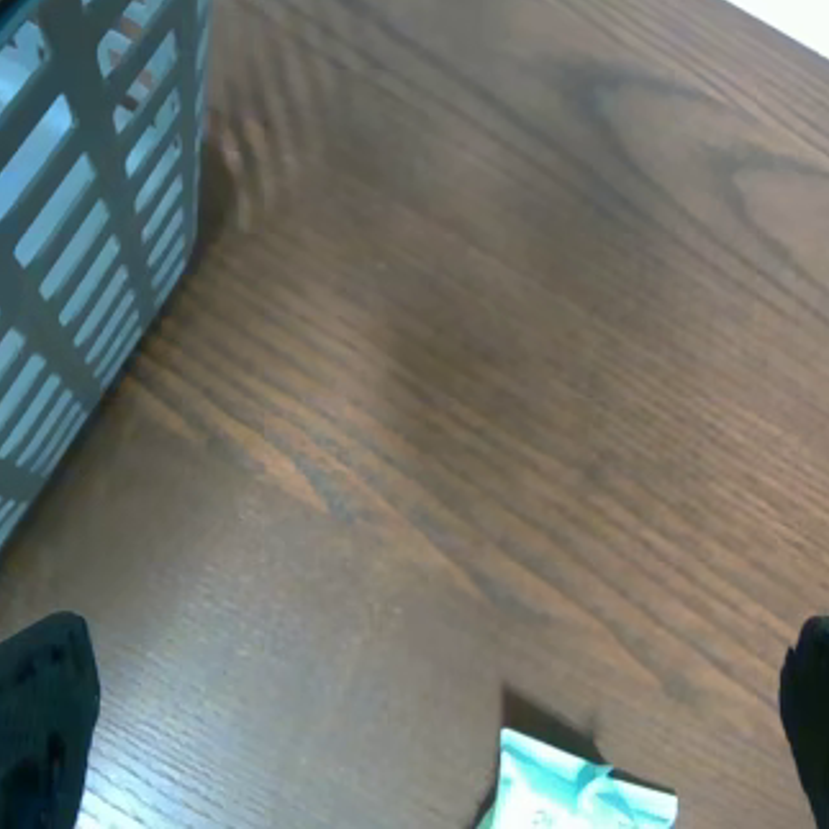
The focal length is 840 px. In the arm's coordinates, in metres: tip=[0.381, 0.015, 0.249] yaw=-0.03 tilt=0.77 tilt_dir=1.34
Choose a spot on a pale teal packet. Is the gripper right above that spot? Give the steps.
Pale teal packet: pixel (563, 791)
Where the gripper would land: (306, 631)
Gap right in the picture ≈ 0.097 m
Gap up in the picture ≈ -0.057 m
Picture right, in the arm's axes = (cos(yaw), sin(yaw)) = (cos(-0.03), sin(-0.03)) = (1.000, -0.030)
Picture up, in the arm's axes = (-sin(yaw), cos(yaw)) = (0.030, 1.000)
Move = gap right · picture right + gap up · picture up = 0.097 · (1.000, -0.030) + (-0.057) · (0.030, 1.000) = (0.095, -0.060) m
Goal = tip + move = (0.381, 0.015) + (0.095, -0.060) = (0.476, -0.045) m
Distance to move = √(0.095² + (-0.060)²) = 0.112 m
Lined up (within 0.02 m)? 0.112 ≥ 0.02, so no
